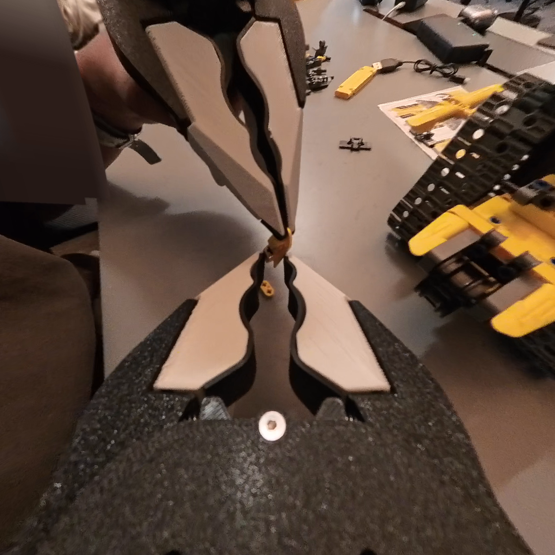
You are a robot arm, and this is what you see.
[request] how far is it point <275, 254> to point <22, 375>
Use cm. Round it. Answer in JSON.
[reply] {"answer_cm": 16}
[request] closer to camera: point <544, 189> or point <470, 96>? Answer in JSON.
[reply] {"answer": "point <544, 189>"}
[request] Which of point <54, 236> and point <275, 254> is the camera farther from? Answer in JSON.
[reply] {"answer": "point <54, 236>"}
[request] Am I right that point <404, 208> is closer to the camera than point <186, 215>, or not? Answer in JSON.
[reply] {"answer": true}
